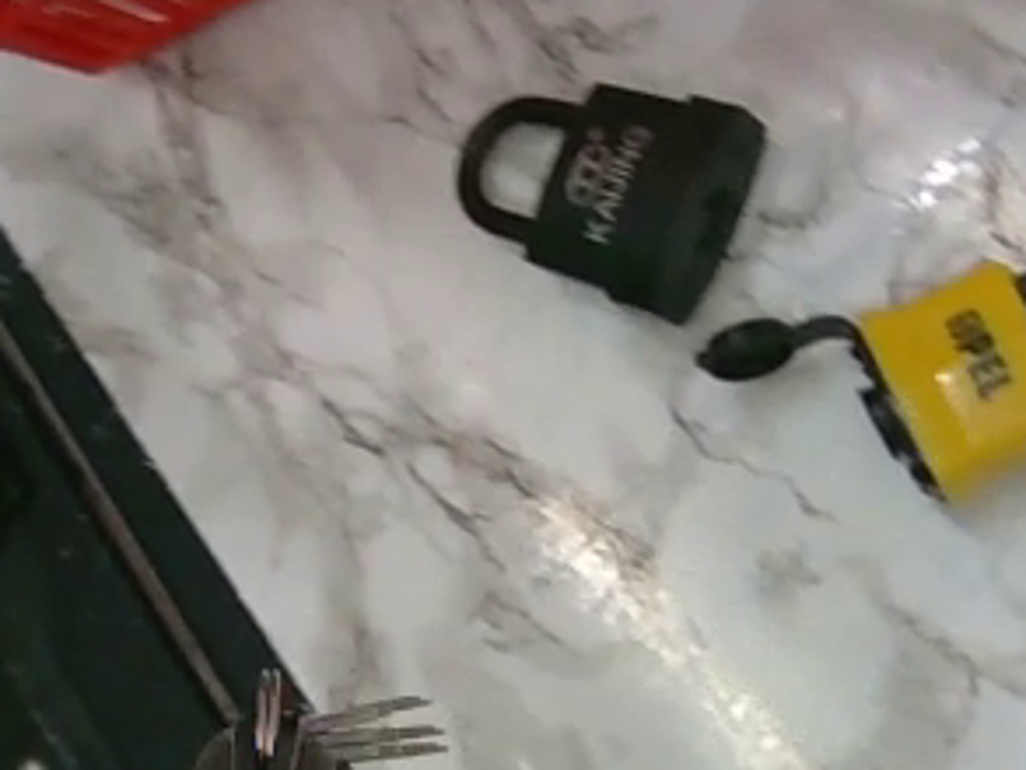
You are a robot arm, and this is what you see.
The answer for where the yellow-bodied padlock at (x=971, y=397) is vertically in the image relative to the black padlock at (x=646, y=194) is down.
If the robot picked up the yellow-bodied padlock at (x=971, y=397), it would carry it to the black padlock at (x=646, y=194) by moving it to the left in the frame.
